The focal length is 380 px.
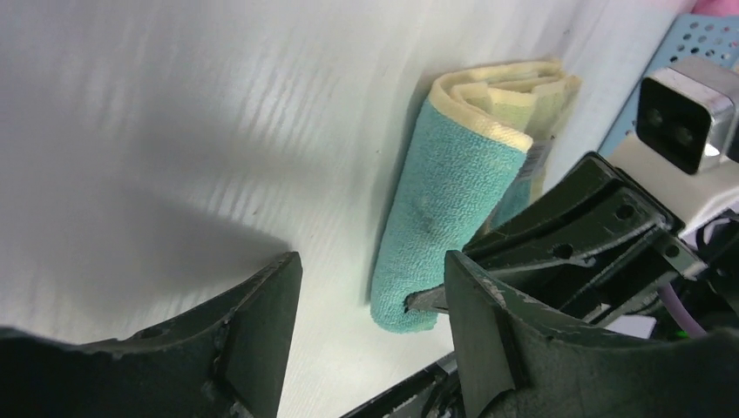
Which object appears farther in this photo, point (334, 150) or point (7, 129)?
point (334, 150)

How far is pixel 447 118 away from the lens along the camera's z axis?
0.149 metres

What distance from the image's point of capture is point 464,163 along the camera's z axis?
0.150 metres

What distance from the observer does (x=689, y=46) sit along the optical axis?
46.6 centimetres

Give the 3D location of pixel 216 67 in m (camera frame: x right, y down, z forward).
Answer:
(-0.040, -0.036, 0.094)

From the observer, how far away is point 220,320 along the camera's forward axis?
0.260 ft

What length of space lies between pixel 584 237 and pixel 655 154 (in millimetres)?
62

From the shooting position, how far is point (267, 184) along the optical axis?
0.406 feet

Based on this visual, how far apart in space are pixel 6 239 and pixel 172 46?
0.054 m

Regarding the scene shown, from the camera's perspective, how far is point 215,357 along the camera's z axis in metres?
0.069

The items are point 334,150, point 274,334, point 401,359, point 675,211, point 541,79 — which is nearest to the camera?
point 274,334

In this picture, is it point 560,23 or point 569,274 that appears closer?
point 569,274

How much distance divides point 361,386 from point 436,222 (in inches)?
6.80

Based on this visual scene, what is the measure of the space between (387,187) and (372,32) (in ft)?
0.233

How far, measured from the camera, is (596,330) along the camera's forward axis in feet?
0.239

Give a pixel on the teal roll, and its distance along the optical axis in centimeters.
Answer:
(444, 200), 15.7 centimeters

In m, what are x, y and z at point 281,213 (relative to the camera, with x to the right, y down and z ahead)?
(-0.034, 0.001, 0.135)

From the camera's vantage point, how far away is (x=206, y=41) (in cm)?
8.9
